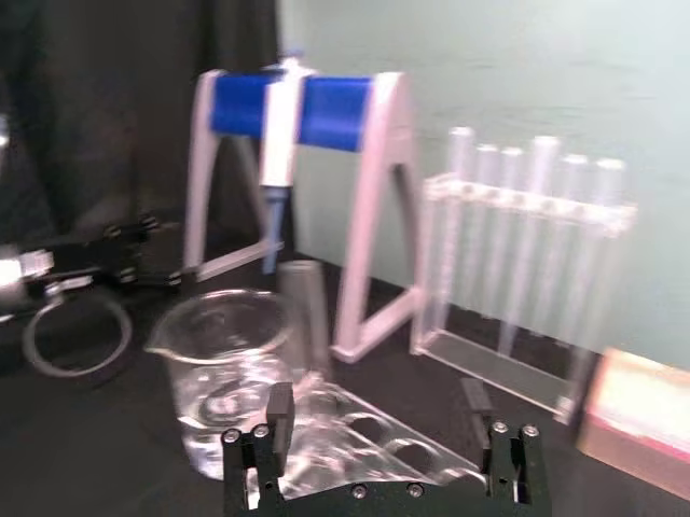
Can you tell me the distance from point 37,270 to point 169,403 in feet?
0.549

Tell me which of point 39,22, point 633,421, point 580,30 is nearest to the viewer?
point 633,421

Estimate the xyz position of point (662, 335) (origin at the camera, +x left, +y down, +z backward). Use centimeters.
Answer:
(-51.9, 12.5, -68.6)

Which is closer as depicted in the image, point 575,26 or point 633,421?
point 633,421

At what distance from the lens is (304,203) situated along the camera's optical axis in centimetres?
108.3

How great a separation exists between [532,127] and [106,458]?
2.349ft

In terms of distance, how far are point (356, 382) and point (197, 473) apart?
16.2cm

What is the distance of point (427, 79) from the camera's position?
77.0cm

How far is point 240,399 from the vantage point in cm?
28.4

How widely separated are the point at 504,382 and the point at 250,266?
404 mm

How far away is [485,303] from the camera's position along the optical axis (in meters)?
0.851

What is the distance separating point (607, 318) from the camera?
72.9 cm

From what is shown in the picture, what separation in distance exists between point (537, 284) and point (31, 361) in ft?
2.518

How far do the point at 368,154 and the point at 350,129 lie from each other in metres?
0.037

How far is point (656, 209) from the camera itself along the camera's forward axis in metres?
0.630

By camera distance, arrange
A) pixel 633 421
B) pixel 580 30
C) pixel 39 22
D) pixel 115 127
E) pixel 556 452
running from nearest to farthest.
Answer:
pixel 633 421, pixel 556 452, pixel 580 30, pixel 39 22, pixel 115 127

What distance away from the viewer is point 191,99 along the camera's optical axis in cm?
84.7

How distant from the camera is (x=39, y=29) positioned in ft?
2.165

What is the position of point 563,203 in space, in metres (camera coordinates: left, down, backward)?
(-0.173, -0.045, -0.334)

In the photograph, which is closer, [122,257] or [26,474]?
[26,474]

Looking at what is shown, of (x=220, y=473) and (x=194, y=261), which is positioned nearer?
(x=220, y=473)

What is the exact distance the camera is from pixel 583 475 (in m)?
0.326

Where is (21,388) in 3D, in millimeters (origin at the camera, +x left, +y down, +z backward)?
(315, 126, -410)
